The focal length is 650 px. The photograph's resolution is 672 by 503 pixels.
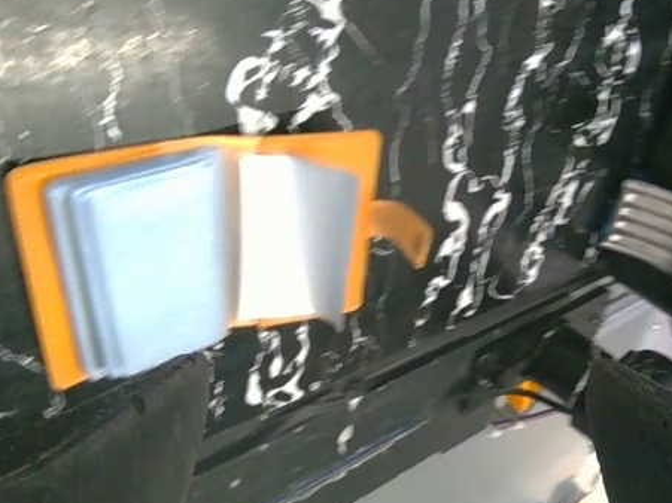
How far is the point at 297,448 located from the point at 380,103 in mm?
241

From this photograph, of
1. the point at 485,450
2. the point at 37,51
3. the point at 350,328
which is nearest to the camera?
the point at 37,51

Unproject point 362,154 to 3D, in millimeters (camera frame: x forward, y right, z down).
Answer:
(316, 14, -47)

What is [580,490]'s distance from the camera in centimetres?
93.1

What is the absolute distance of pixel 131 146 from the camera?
0.267 metres

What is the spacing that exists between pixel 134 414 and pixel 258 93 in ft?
0.664

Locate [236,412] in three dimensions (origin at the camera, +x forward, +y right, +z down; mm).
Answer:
(382, -58, 95)

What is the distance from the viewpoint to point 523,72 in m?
0.392

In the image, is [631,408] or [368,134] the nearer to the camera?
[631,408]

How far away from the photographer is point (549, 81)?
41.2cm

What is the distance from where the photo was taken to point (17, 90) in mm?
234

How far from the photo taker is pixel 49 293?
0.270m

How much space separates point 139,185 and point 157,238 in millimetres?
25

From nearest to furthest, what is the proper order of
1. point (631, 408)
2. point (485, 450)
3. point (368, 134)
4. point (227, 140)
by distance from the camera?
point (631, 408) → point (227, 140) → point (368, 134) → point (485, 450)

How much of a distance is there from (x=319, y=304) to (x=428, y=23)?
153 millimetres

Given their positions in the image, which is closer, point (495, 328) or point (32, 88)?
point (32, 88)

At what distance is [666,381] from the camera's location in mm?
484

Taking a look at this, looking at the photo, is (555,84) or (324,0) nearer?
(324,0)

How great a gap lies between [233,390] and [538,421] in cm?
44.1

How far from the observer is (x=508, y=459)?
0.694 meters

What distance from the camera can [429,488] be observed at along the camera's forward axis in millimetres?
602

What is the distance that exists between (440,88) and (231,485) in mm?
278

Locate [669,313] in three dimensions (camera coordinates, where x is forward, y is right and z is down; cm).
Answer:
(54.0, 29.6, 5.4)
